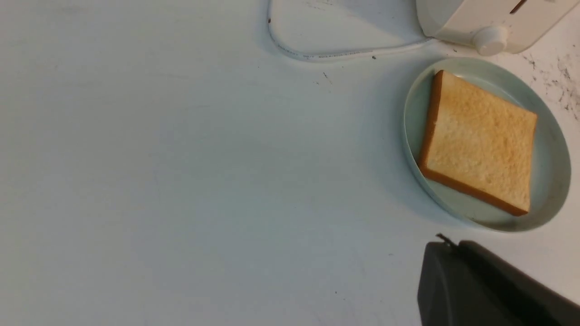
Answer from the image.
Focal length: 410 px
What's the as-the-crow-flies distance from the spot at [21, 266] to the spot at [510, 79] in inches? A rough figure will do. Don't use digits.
nineteen inches
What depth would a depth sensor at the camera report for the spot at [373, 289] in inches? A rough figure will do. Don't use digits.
thirteen inches
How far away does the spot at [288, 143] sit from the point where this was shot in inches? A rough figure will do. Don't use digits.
fourteen inches
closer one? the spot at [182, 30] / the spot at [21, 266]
the spot at [21, 266]
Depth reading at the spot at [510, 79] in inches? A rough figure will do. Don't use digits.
seventeen inches
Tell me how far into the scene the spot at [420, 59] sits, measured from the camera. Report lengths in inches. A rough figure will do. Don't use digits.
seventeen inches
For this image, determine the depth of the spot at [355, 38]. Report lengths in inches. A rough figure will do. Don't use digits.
seventeen inches
